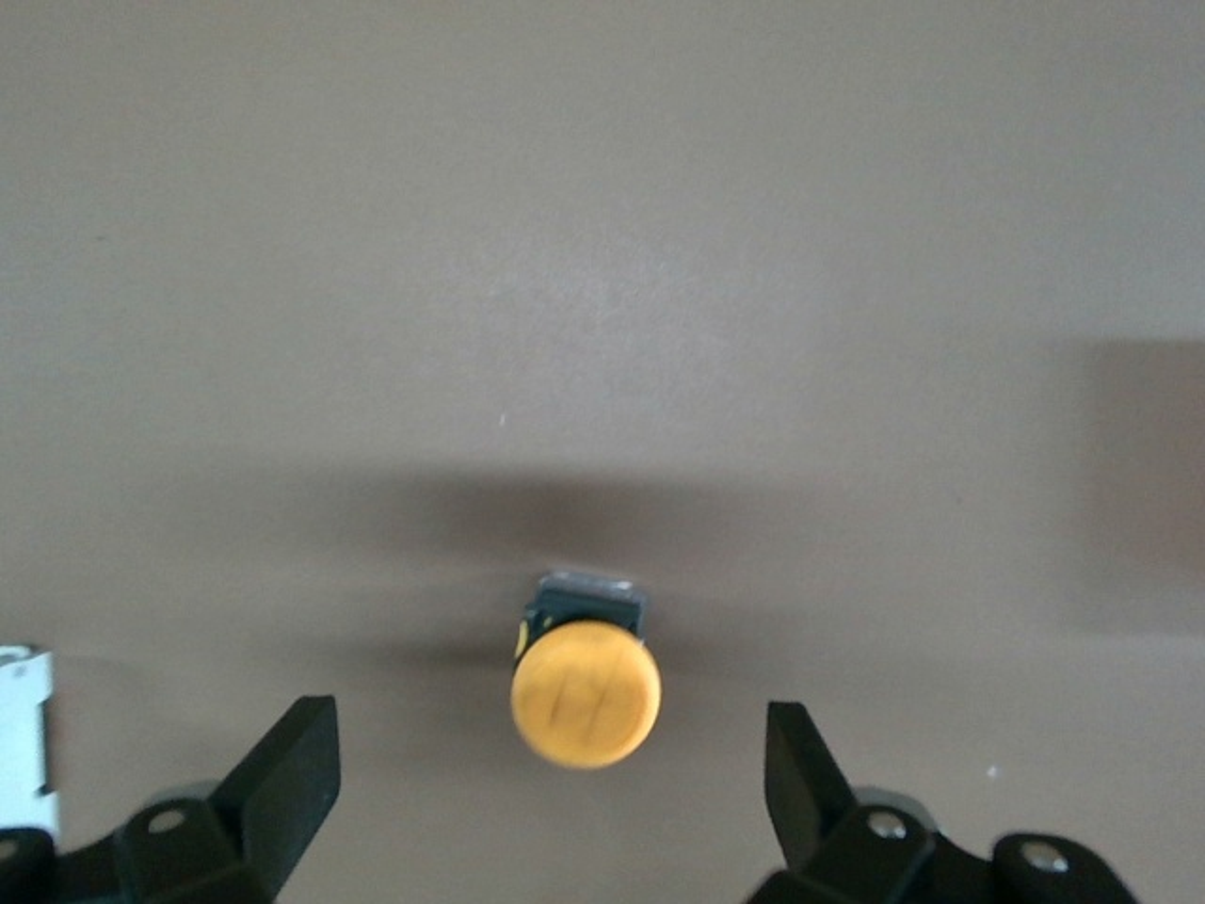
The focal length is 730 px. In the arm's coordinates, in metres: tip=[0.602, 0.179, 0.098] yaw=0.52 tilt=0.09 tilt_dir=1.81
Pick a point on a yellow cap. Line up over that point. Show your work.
Yellow cap: at (588, 682)
Going straight down, the gripper lands at: (562, 682)
Gap right in the picture ≈ 0.007 m
Gap up in the picture ≈ 0.000 m
Picture right, in the arm's axes = (cos(yaw), sin(yaw)) = (cos(0.52), sin(0.52)) = (0.868, 0.497)
Picture up, in the arm's axes = (-sin(yaw), cos(yaw)) = (-0.497, 0.868)
Move = gap right × picture right + gap up × picture up = 0.007 × (0.868, 0.497) + 0.000 × (-0.497, 0.868) = (0.006, 0.003) m
New position = tip + move = (0.602, 0.179) + (0.006, 0.003) = (0.608, 0.182) m
Distance to move = √(0.006² + 0.003²) = 0.007 m
Lined up to begin with (within 0.02 m)? 0.007 < 0.02, so yes
